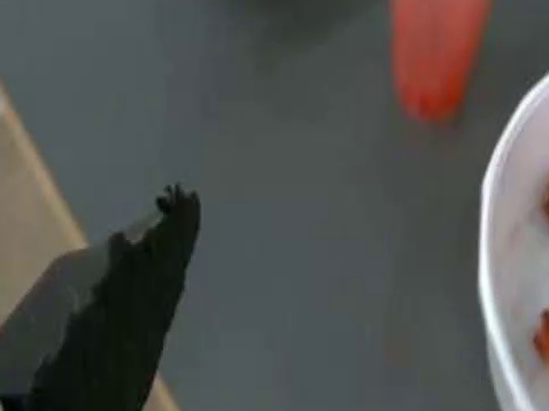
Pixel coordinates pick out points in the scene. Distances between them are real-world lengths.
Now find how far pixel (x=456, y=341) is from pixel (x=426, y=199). 8.2 centimetres
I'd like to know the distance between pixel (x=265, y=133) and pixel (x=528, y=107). 19.5 centimetres
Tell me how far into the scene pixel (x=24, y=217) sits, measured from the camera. 126.6 centimetres
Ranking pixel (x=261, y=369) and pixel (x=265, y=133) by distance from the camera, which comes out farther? pixel (x=265, y=133)
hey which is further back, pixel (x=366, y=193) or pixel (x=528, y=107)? pixel (x=366, y=193)
